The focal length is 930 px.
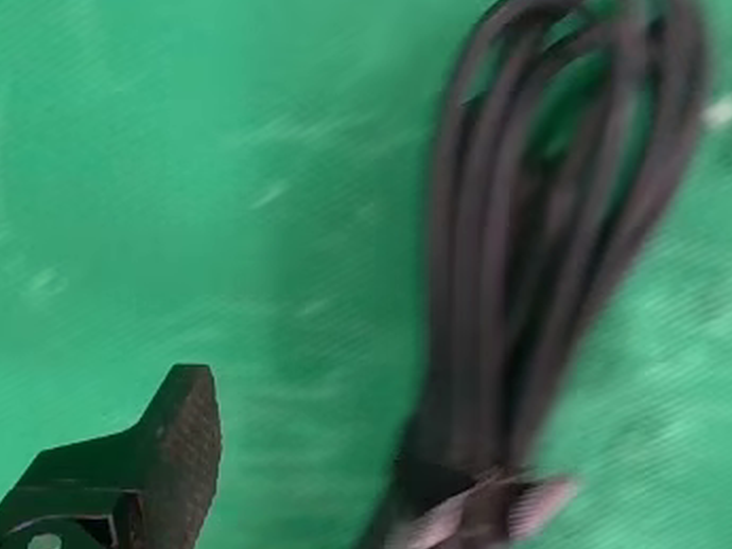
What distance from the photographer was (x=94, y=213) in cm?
18.1

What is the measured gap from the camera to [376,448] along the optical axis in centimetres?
18.2

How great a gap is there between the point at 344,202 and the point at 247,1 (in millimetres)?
39

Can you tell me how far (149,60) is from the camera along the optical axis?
6.88 inches

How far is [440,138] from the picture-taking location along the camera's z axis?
0.523 feet

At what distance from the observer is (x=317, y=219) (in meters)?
0.176

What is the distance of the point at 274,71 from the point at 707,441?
0.354ft

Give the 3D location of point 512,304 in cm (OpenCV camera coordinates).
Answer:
(2.6, 0.5, 16.2)

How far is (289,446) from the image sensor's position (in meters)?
0.184

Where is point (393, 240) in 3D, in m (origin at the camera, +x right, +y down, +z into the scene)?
(0.006, -0.006, 0.175)

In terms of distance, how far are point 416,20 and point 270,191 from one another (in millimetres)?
41

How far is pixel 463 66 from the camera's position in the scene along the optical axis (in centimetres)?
15.7

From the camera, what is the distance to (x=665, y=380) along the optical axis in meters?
0.172

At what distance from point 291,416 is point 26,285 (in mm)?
57

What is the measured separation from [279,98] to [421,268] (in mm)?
40

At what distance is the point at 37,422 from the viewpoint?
18.9 centimetres

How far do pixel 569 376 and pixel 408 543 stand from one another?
44 mm

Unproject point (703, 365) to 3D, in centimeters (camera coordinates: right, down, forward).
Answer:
(6.5, 1.7, 17.1)
